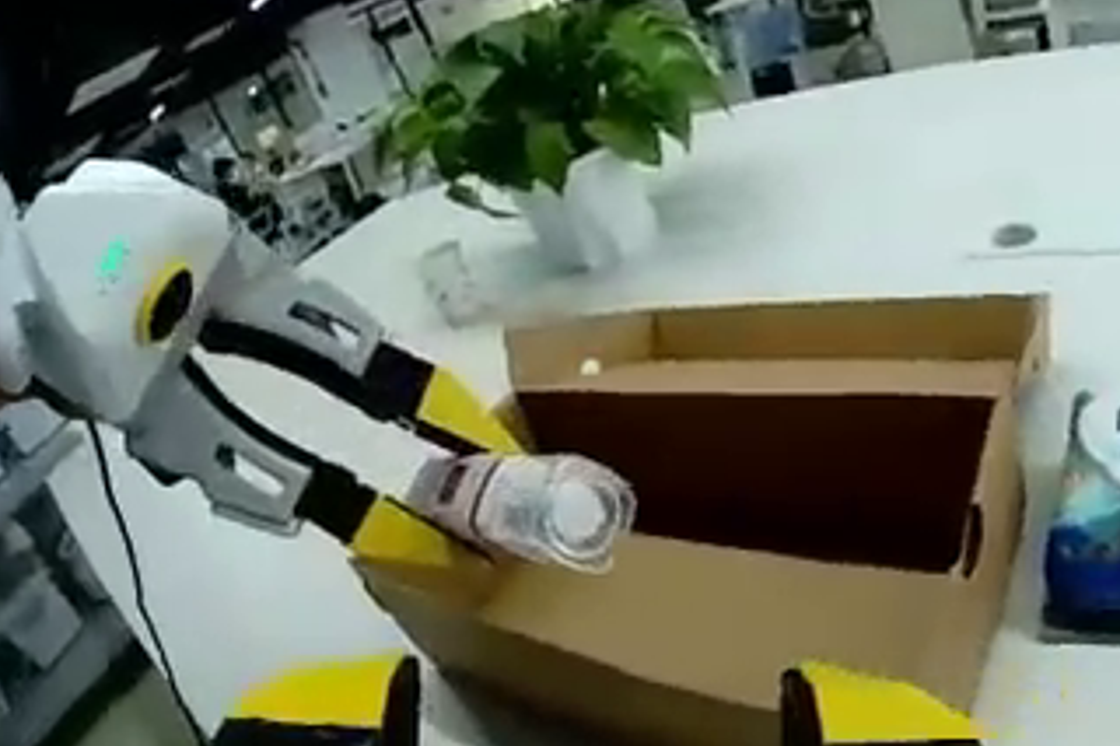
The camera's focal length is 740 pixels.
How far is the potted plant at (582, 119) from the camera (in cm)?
75.9
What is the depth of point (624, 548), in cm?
41.9
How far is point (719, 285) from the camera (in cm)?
67.4
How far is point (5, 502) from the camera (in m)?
1.603
